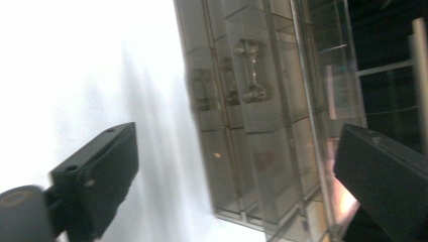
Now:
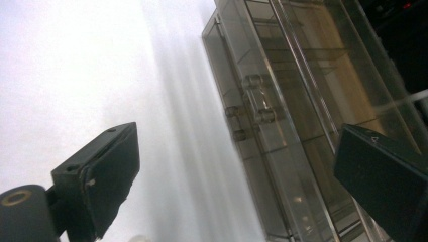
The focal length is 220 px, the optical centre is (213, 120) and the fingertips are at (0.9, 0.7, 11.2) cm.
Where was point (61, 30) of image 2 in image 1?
out of view
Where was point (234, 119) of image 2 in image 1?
[199, 85]
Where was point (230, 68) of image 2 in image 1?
[204, 19]
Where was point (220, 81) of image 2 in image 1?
[186, 34]
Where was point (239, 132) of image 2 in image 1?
[203, 101]
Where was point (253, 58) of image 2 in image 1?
[250, 18]
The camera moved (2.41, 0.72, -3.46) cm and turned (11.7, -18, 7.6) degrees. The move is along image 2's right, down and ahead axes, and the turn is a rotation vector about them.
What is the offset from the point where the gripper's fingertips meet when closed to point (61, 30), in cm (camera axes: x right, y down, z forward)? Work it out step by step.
In image 1: out of view, so can't triangulate
Depth ≈ 19.4 cm
Right of the camera ≈ -13.6 cm
Down from the camera ≈ -8.0 cm
From the fingertips = (right, down, depth) - fingertips = (-13.6, -8.0, 19.4) - (0.9, 0.7, 11.2) = (-14.5, -8.7, 8.2) cm
Between the fingers? no
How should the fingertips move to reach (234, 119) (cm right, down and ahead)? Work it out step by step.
In image 1: (199, 85)
Lens distortion: small
Without the rotation = (199, 85) rotated by (-11.7, 18, -7.6) degrees = (267, 128)
Parallax in x = 267 - 234 = 33 px
Pixels from centre = 267 - 213 = 54 px
Depth = (focal length × move right - pixels from centre × move ahead) / parallax = (220 × 2.41 - 54 × (-3.46)) / 33 = (530.2 - (-186.84)) / 33 = 717.04 / 33 = 21.7 cm
Right of the camera = (x - centre x) × depth / focal length = (234 - 213) × 21.7 / 220 = 2.1 cm
Down from the camera = (y - centre y) × depth / focal length = (119 - 120) × 21.7 / 220 = -0.1 cm
From the fingertips = (right, down, depth) - fingertips = (2.1, -0.1, 21.7) - (0.9, 0.7, 11.2) = (1.2, -0.8, 10.5) cm
Between the fingers? no
